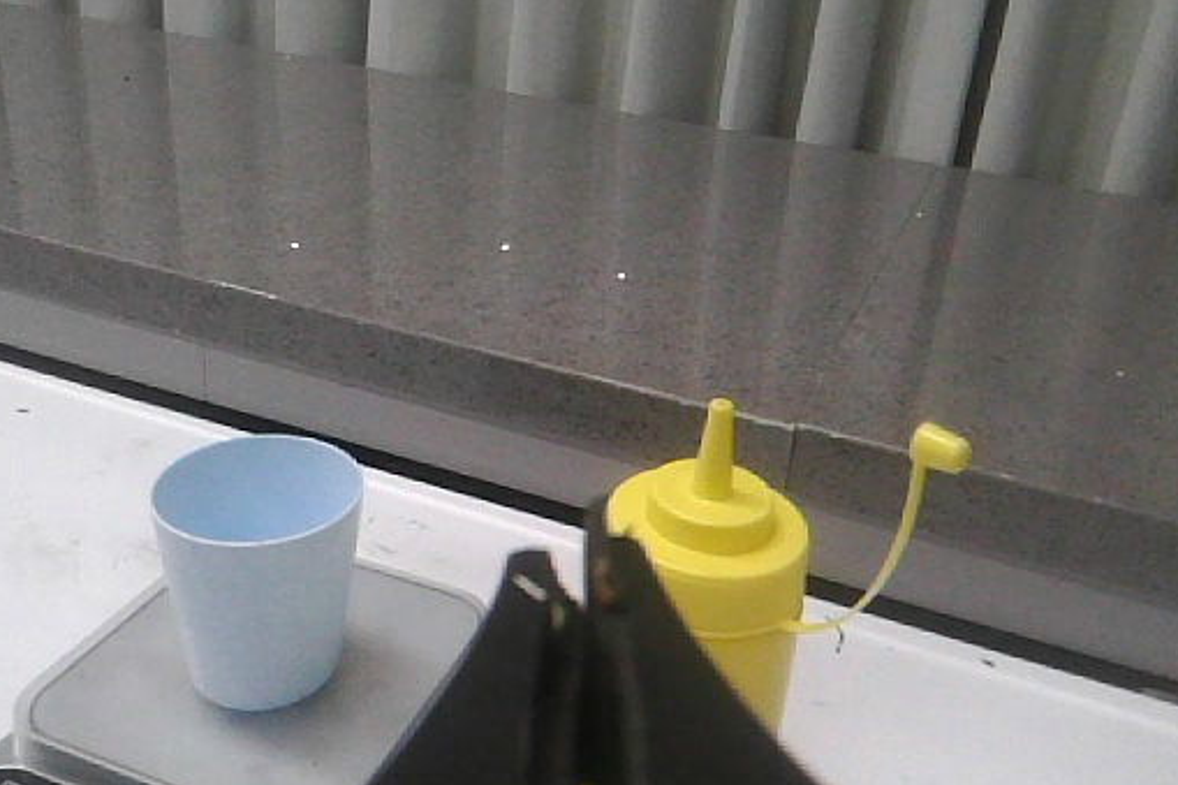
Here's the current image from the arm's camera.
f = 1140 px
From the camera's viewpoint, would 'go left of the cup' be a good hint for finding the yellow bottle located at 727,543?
No
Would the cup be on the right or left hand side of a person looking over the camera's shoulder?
Left
